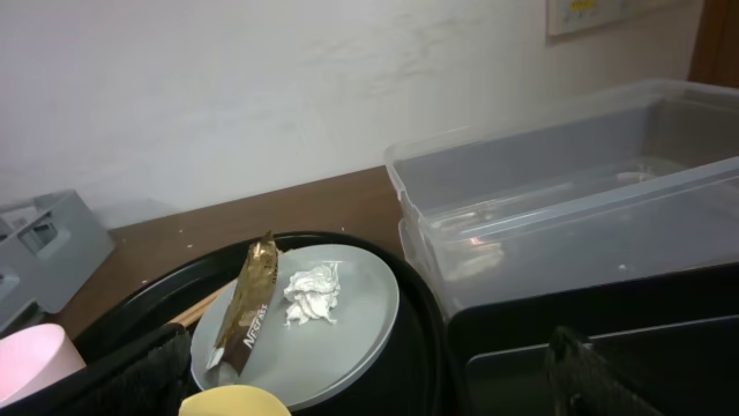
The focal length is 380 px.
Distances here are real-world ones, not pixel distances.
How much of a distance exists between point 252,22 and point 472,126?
0.373m

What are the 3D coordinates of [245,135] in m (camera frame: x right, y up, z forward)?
(-0.192, 0.113, 0.596)

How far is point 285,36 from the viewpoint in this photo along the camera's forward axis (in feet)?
1.762

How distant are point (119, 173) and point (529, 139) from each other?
0.616 m

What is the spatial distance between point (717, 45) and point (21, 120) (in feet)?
3.443

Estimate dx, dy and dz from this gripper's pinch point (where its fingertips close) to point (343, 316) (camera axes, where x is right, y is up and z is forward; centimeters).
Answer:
(-2.0, -6.3, 24.3)

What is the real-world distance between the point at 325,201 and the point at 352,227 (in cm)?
9.6

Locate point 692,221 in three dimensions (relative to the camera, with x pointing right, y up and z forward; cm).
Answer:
(23.1, -1.0, 26.3)

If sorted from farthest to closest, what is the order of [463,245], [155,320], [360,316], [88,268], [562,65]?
1. [562,65]
2. [88,268]
3. [155,320]
4. [360,316]
5. [463,245]

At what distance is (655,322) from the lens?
268mm

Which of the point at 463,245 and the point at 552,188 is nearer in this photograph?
the point at 463,245

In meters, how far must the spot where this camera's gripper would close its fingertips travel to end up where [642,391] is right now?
0.057

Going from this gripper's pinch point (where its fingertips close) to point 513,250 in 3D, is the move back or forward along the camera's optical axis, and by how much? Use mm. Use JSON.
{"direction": "forward", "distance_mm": 165}

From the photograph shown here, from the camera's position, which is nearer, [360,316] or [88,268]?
[360,316]

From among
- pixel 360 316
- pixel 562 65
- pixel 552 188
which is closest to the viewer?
pixel 360 316

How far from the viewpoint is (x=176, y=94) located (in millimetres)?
559

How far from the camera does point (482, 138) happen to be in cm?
41.0

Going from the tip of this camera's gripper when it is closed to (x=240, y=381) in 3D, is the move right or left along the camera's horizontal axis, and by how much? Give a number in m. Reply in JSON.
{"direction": "left", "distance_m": 0.101}

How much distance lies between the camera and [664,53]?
1.951ft

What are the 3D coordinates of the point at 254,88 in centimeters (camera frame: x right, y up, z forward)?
(-16.9, 17.9, 56.5)

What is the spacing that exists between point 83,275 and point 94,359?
193 millimetres

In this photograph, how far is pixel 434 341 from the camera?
28.1 centimetres

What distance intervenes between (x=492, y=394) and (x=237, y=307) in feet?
0.754

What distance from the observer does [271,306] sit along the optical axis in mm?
371

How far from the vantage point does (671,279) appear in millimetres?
261

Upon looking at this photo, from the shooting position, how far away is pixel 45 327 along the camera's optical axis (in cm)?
27.4

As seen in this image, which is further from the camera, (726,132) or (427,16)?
(427,16)
